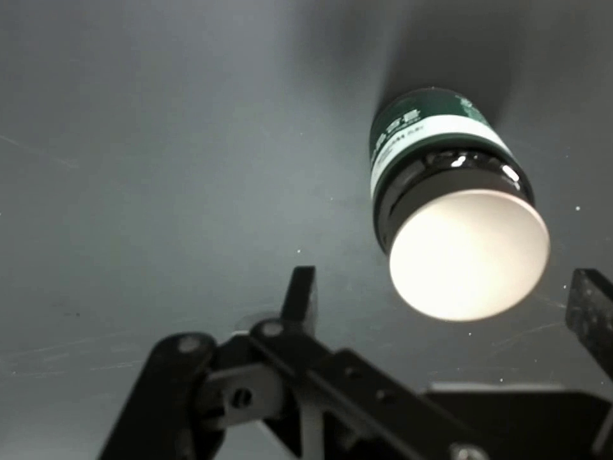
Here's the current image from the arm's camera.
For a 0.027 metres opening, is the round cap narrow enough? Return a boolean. False
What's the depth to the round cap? 0.169 metres.
